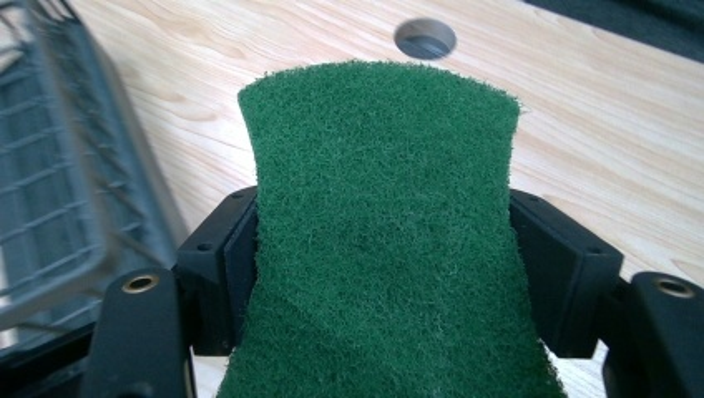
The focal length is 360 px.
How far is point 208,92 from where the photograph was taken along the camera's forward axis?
0.271 m

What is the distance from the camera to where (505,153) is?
0.267ft

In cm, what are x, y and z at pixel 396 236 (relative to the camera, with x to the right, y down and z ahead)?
(0.9, 0.8, 7.2)

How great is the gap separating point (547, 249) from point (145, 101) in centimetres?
28.8

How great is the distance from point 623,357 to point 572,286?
0.043ft

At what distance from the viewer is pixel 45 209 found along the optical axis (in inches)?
8.92

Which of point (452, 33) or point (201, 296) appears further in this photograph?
point (452, 33)

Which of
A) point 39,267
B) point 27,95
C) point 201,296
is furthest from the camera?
point 27,95

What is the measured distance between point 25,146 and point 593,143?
15.22 inches

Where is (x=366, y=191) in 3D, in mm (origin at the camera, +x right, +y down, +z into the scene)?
(3, -1, 74)

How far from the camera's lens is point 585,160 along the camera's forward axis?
0.242m

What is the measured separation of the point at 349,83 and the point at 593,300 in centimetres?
6.6

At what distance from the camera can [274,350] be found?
6.7cm

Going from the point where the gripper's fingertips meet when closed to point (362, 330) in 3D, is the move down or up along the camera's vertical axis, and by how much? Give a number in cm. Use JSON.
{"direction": "down", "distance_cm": 1.8}

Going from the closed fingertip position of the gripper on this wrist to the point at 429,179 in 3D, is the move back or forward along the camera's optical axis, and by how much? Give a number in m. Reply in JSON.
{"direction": "back", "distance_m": 0.037}

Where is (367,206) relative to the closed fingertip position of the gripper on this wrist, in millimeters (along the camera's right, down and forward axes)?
(-6, -5, -39)

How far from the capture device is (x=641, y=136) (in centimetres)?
25.0

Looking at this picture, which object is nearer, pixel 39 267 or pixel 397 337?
pixel 397 337

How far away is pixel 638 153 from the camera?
244 mm

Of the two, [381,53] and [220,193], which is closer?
[220,193]

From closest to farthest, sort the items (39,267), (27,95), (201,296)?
(201,296), (39,267), (27,95)

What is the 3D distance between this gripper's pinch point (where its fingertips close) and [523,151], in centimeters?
17.6

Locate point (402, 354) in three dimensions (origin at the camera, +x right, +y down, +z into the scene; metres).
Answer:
(0.009, 0.029, 0.066)

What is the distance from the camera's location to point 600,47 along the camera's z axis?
290mm

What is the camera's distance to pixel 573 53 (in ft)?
0.941

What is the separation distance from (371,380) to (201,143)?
22.5cm

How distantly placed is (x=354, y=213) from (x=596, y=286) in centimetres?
4.7
